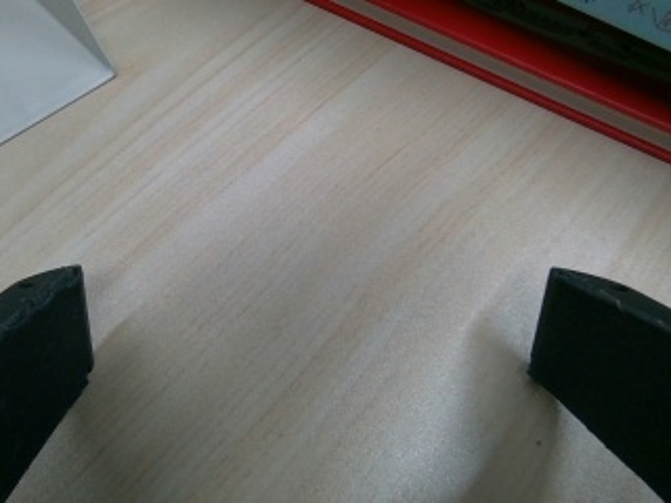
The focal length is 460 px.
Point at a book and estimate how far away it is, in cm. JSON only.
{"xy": [512, 57], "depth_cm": 12.4}
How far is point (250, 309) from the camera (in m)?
0.10
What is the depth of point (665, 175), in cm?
11.8
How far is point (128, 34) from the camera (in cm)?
14.3
